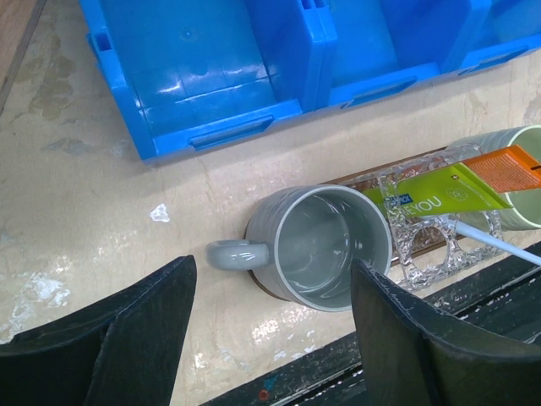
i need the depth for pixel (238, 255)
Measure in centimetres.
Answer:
25.0
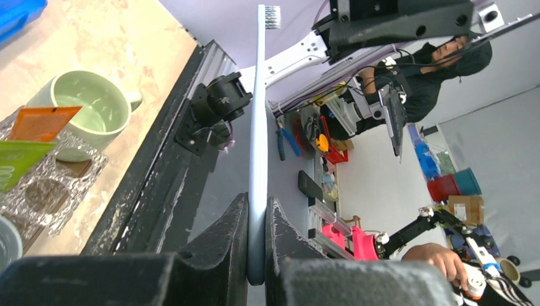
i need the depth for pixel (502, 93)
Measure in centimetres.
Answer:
249.9
